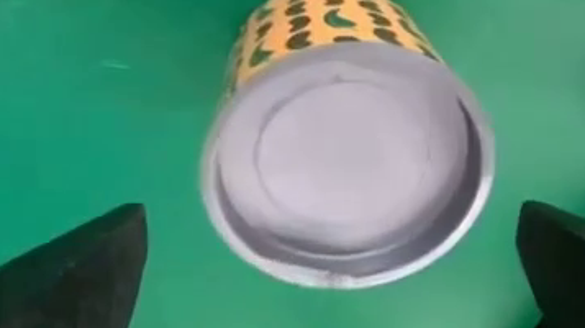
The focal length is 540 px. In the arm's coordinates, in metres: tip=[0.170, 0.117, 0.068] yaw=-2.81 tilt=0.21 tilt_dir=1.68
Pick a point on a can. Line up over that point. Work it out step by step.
Can: at (348, 168)
Going straight down, the gripper lands at: (344, 206)
Error right in the image ≈ 0.000 m
Error up in the image ≈ 0.009 m
Image right, in the arm's axes = (cos(yaw), sin(yaw)) = (cos(-2.81), sin(-2.81)) = (-0.946, -0.326)
Image up, in the arm's axes = (-sin(yaw), cos(yaw)) = (0.326, -0.946)
Move = error right × image right + error up × image up = 0.000 × (-0.946, -0.326) + 0.009 × (0.326, -0.946) = (0.003, -0.009) m
New position = tip + move = (0.170, 0.117) + (0.003, -0.009) = (0.173, 0.108) m
Distance to move = √(0.003² + (-0.009)²) = 0.009 m
Lined up before the move (within 0.02 m)? 0.009 < 0.02, so yes
